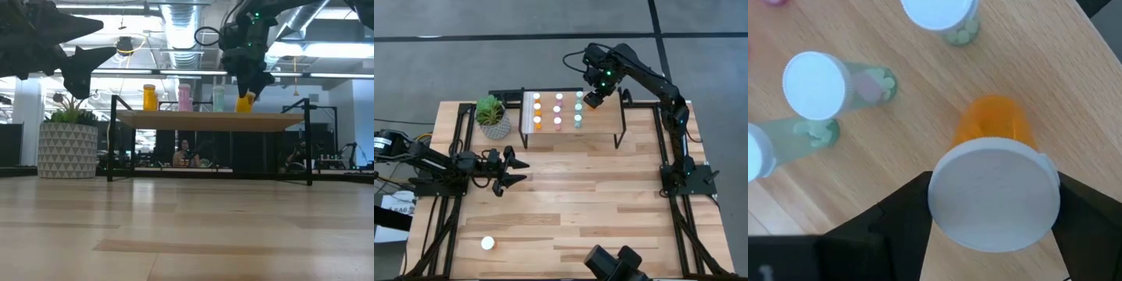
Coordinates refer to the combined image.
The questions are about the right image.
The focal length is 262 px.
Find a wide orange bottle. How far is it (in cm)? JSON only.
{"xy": [991, 164], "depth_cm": 8.4}
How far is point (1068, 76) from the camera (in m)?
0.148
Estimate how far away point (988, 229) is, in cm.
9.0
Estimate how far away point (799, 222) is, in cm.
36.4
